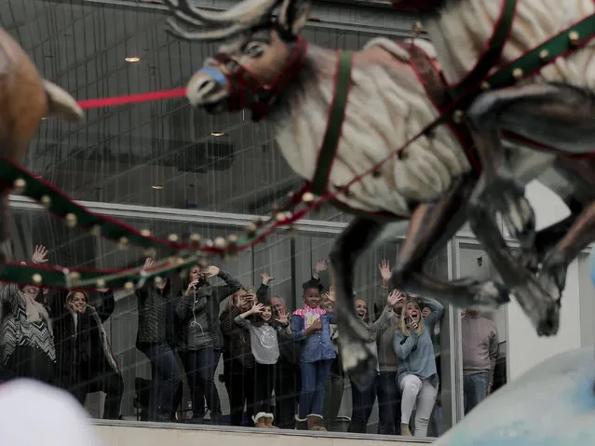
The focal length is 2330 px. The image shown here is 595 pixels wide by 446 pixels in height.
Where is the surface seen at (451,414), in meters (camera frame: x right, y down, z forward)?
(1.54, 1.92, 23.35)

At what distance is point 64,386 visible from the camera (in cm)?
2060

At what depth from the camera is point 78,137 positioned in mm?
22543

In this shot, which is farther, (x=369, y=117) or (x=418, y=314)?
(x=418, y=314)

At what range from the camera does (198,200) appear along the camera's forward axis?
23.1 metres

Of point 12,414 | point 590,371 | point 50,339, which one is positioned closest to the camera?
point 12,414

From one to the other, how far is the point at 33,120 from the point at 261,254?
1355 cm

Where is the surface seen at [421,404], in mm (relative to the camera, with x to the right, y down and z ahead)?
(1192, 1748, 22415)

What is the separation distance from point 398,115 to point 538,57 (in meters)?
0.87

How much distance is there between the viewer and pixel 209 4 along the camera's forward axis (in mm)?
22462

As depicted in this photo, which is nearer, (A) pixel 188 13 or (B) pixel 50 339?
(A) pixel 188 13

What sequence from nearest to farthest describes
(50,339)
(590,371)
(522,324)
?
(590,371) < (50,339) < (522,324)

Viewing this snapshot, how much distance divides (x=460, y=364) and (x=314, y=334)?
2.69 m

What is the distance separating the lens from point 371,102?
11069 millimetres

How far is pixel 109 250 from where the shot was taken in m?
21.9

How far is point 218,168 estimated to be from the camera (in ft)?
76.3

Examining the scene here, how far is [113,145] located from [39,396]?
17741 millimetres

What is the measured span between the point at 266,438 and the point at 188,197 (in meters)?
2.81

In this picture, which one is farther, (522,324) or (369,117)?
(522,324)

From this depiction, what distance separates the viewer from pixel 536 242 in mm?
11682

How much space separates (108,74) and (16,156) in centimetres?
1347

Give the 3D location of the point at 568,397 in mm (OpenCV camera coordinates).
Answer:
(1195, 768, 10265)

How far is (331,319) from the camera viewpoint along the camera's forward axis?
2129 centimetres
